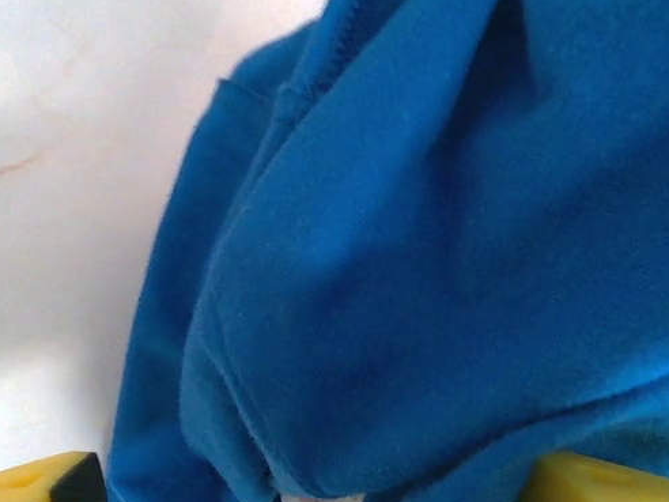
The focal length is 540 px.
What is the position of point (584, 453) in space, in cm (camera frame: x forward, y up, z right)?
(8.4, -3.2, 3.9)

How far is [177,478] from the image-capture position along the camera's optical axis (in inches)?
6.33

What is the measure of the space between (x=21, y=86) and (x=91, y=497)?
0.209 m

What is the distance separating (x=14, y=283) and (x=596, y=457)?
20.5cm

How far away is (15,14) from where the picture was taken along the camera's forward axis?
0.790ft

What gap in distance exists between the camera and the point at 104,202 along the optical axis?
23.2cm

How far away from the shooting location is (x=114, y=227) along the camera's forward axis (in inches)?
9.09

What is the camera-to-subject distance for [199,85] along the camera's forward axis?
0.923ft

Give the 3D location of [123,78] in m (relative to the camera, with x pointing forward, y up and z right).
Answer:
(0.259, 0.084, -0.103)

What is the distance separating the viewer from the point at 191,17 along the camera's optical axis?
0.965 feet

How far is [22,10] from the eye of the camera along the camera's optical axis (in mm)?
243

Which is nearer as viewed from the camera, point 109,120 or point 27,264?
point 27,264

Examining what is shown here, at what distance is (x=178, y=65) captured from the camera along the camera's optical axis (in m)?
0.279

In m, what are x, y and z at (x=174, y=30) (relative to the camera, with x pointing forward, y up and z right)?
(0.286, 0.117, -0.085)

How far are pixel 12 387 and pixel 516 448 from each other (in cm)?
18.4

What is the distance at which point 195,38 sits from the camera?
0.291m

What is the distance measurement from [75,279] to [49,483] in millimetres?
156

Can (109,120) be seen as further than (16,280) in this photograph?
Yes

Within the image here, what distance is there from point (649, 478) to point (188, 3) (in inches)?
11.96
